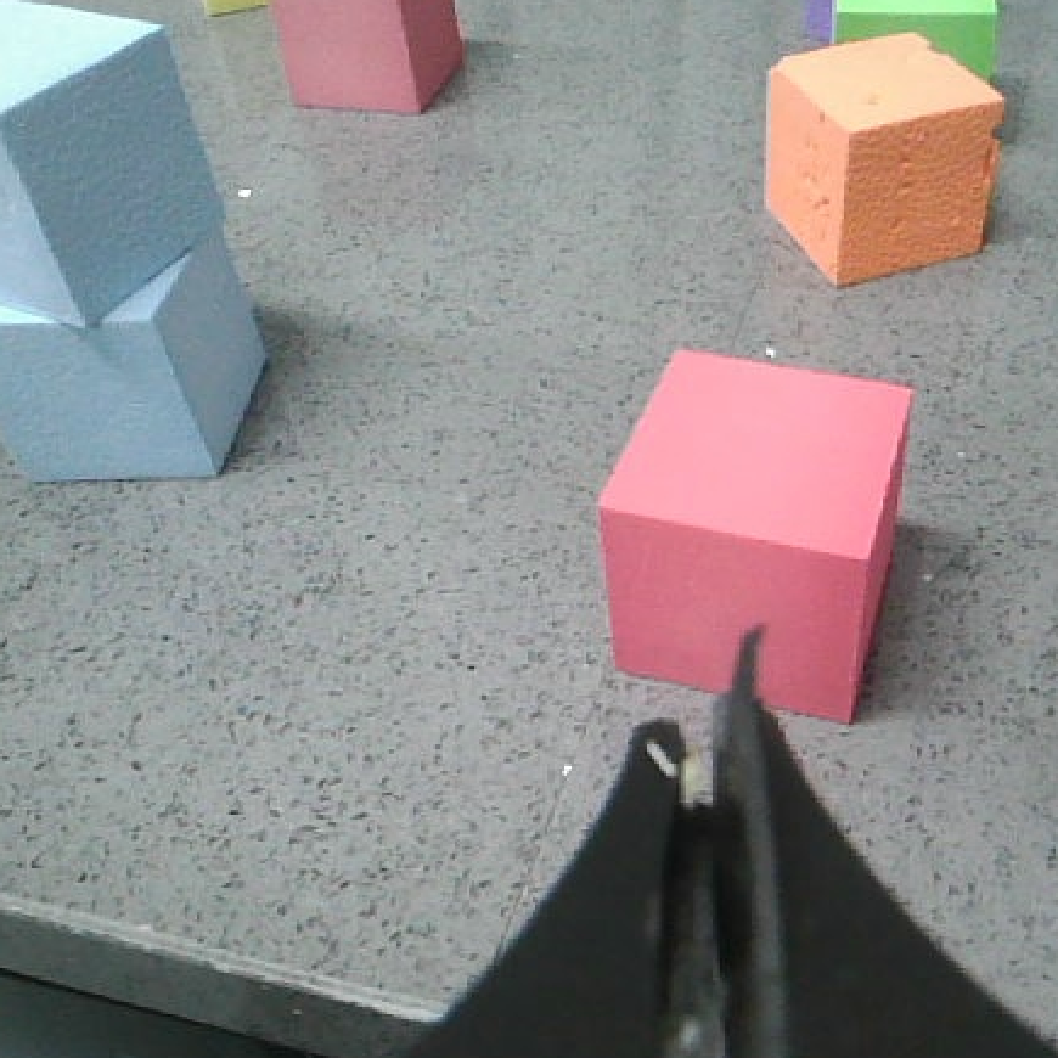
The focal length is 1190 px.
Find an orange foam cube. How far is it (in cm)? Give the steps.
Position in the image: (884, 152)
Opposite edges: (885, 37), (885, 273)
Span in pixels = 273 - 37 = 236 px
Real span ≈ 8.5 cm
Distance from the camera = focal length × real span / span in pixels = 1190 × 8.5 / 236 = 42.9 cm
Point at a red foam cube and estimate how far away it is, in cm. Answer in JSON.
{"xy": [750, 499], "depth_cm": 26.6}
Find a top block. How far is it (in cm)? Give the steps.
Position in the image: (64, 176)
Opposite edges: (68, 10), (68, 322)
Span in pixels = 322 - 10 = 312 px
Real span ≈ 8.3 cm
Distance from the camera = focal length × real span / span in pixels = 1190 × 8.3 / 312 = 31.7 cm
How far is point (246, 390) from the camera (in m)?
0.387
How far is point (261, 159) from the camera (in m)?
0.510
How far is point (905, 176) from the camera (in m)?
0.409
